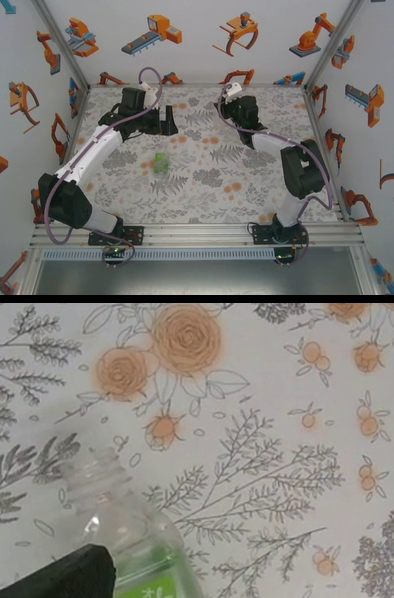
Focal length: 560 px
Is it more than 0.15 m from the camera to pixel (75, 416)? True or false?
true
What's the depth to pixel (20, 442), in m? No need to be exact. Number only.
0.31
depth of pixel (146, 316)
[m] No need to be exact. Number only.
0.33
